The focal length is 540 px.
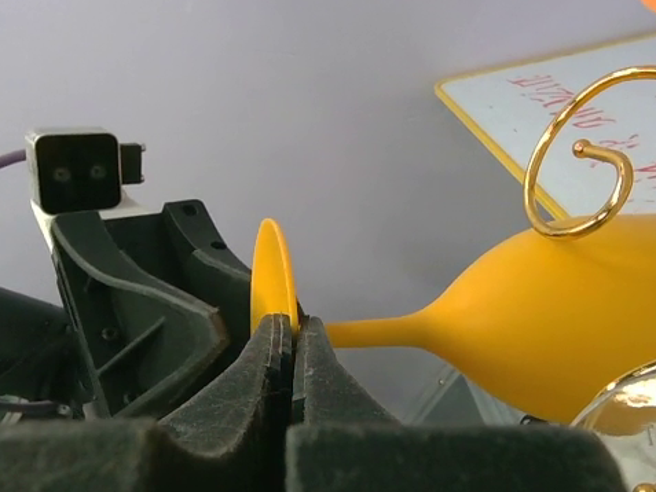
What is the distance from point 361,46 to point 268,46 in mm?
96

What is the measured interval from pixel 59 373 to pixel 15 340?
3.0 centimetres

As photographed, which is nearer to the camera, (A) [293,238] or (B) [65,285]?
(B) [65,285]

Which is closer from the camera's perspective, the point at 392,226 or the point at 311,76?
the point at 311,76

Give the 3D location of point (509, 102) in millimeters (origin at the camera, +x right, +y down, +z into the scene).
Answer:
(164, -130, 491)

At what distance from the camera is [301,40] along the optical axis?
55.9 cm

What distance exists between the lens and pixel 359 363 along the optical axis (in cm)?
78.8

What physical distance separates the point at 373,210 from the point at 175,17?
0.306 m

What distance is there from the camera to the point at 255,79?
57.4 cm

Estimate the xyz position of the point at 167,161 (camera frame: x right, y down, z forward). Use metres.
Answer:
(-0.183, -0.096, 0.611)

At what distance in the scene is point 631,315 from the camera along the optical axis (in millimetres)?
160

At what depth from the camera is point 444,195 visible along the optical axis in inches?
26.09

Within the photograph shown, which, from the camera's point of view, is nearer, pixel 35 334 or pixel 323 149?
pixel 35 334

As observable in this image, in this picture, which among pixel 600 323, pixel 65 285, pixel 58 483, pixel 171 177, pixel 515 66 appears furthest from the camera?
pixel 171 177

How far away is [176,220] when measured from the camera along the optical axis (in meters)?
0.263

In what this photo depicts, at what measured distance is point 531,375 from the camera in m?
0.163

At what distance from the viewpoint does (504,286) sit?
0.560 ft

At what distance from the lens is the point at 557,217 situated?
0.322 m

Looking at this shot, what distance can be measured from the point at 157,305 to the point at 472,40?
0.497 m

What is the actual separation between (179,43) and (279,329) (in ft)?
1.642

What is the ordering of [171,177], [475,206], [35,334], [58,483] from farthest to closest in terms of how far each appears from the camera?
[475,206]
[171,177]
[35,334]
[58,483]

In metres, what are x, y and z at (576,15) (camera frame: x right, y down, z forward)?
(0.262, -0.242, 0.572)

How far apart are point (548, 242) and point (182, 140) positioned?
1.631ft
